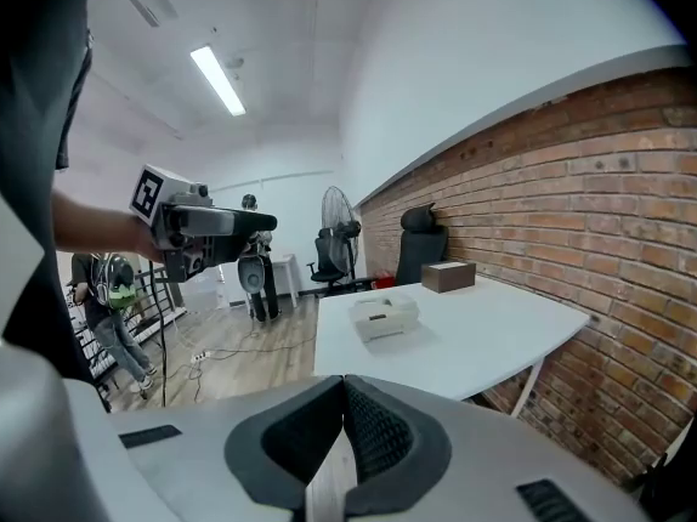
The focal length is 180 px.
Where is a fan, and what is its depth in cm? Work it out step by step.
Pixel: (339, 220)
Edges: (330, 235), (361, 227)
Size in pixels = √((361 - 330)² + (235 - 227)²) = 32 px
Real size ≈ 29.5 cm
Depth = focal length × real size / size in pixels = 180 × 29.5 / 32 = 165.9 cm
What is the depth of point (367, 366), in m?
0.365
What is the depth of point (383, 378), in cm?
32.4
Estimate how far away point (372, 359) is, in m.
0.382
